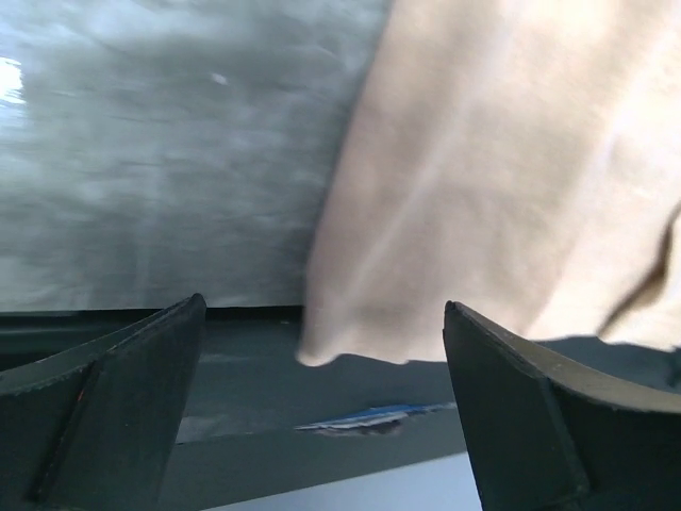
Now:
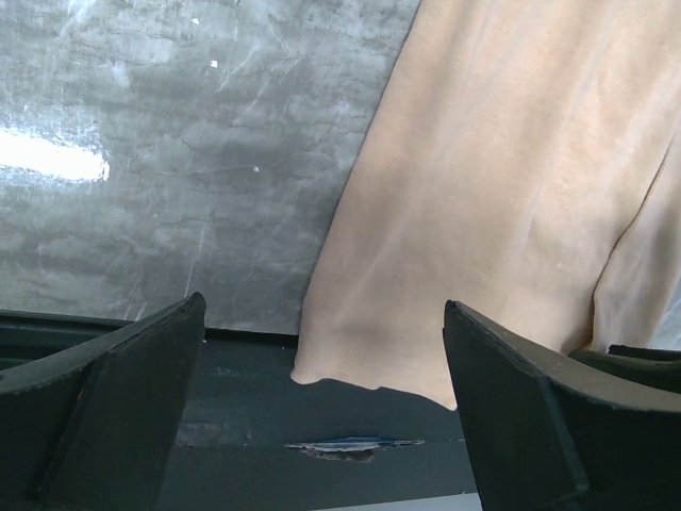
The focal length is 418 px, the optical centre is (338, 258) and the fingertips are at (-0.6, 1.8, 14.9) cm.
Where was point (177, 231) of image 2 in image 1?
[112, 184]
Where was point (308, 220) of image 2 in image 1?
[305, 154]
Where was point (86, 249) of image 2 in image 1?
out of view
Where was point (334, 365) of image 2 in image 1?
[351, 339]
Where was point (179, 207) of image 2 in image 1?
[107, 147]
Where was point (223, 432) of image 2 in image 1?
[221, 422]
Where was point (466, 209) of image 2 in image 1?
[528, 121]
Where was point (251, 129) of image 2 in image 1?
[202, 10]
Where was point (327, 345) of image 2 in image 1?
[342, 318]
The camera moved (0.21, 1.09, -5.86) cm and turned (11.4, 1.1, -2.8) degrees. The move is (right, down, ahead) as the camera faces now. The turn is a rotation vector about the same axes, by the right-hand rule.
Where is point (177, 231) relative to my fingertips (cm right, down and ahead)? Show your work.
Same point in image 1: (112, 184)
Lens distortion: small
With the camera's turn undone = (112, 184) rotated by (-11.4, -1.1, 2.8) degrees = (107, 257)
Shift in x = 107 − 177 = -70 px
Pixels from centre = 107 − 338 = -231 px
Depth = (focal length × move right − pixels from centre × move ahead) / shift = (418 × 0.21 − (-231) × (-5.86)) / (-70) = (87.78 − 1353.66) / (-70) = -1265.88 / (-70) = 18.1 cm
Right of the camera = (x − centre x) × depth / focal length = (177 − 338) × 18.1 / 418 = -7.0 cm
Down from the camera = (y − centre y) × depth / focal length = (231 − 258) × 18.1 / 418 = -1.2 cm
Offset = (right, down, depth) − fingertips = (-7.0, -1.2, 18.1) − (-0.6, 1.8, 14.9) = (-6.4, -3.0, 3.2) cm
Between the fingers? no
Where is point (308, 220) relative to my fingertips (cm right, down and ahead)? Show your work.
Same point in image 1: (305, 154)
Lens distortion: small
With the camera's turn undone = (305, 154) rotated by (-11.4, -1.1, 2.8) degrees = (301, 237)
Shift in y = 237 − 220 = 17 px
Pixels from centre = 237 − 258 = -21 px
Depth = (focal length × move down − pixels from centre × move ahead) / shift = (418 × 1.09 − (-21) × (-5.86)) / 17 = (455.62 − 123.06) / 17 = 332.56 / 17 = 19.6 cm
Right of the camera = (x − centre x) × depth / focal length = (308 − 338) × 19.6 / 418 = -1.4 cm
Down from the camera = (y − centre y) × depth / focal length = (220 − 258) × 19.6 / 418 = -1.8 cm
Offset = (right, down, depth) − fingertips = (-1.4, -1.8, 19.6) − (-0.6, 1.8, 14.9) = (-0.8, -3.6, 4.7) cm
Between the fingers? no
